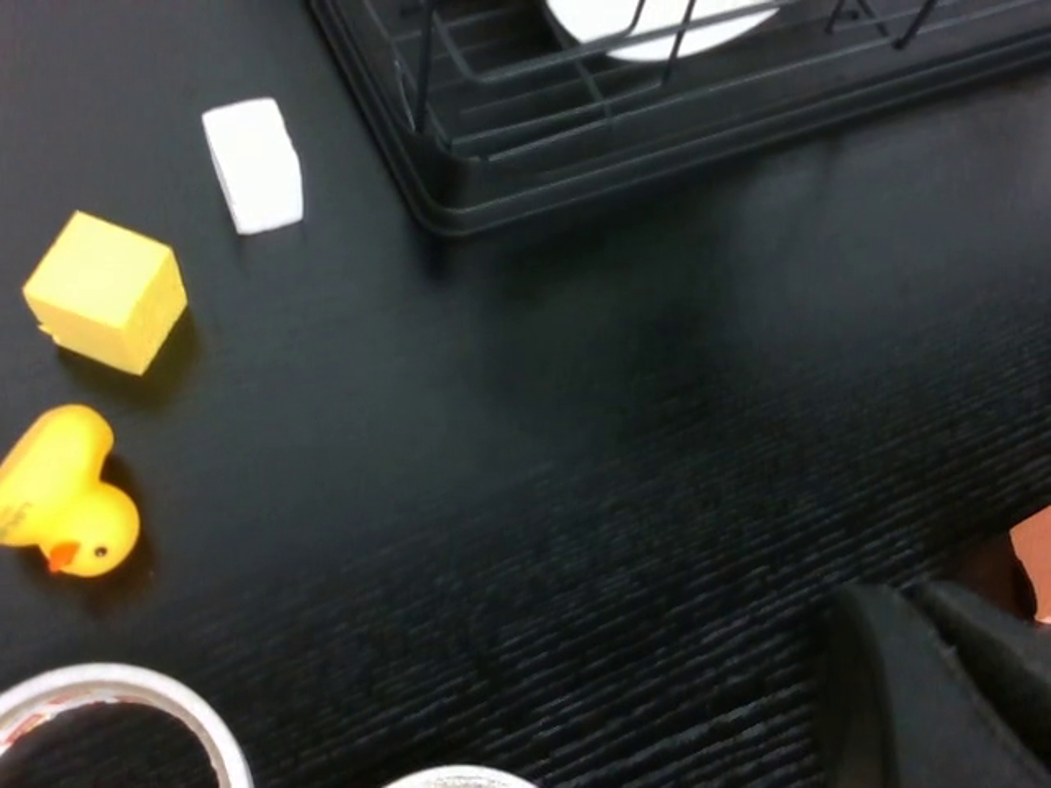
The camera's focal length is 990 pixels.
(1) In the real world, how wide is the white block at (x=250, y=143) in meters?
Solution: 0.030 m.
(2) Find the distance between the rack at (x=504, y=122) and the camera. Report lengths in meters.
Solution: 0.439 m.
